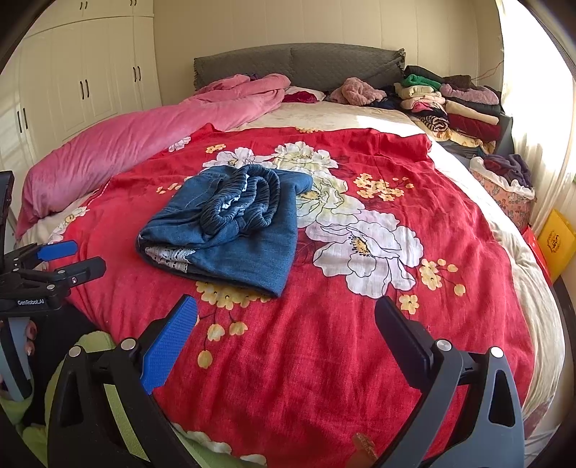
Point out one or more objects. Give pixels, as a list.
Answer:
- yellow box (556, 241)

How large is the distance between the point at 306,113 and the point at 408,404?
1216 mm

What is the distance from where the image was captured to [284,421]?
0.130 meters

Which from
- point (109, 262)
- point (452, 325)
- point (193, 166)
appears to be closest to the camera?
point (452, 325)

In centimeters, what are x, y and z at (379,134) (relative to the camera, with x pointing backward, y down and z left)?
(-47.9, -25.7, -23.7)

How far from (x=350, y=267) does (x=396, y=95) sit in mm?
1895

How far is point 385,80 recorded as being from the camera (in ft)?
4.828

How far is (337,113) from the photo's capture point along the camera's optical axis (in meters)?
1.058

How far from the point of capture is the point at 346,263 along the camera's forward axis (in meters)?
0.228

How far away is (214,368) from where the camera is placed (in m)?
0.158

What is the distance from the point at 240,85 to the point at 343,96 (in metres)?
0.811

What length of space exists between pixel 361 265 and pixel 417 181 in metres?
0.256

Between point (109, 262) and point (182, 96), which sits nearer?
point (109, 262)

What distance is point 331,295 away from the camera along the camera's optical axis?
0.199 meters

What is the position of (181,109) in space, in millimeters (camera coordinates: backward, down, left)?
(-658, -470, 386)

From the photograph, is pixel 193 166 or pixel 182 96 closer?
pixel 193 166

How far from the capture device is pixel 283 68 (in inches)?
65.01

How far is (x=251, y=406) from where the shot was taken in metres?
0.138
